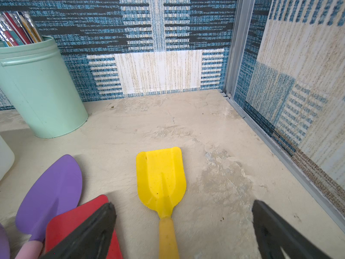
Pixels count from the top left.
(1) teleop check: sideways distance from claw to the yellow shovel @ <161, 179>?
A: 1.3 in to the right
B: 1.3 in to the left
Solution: B: 1.3 in to the left
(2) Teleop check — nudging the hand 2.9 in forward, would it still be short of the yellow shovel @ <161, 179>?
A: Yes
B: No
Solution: A: Yes
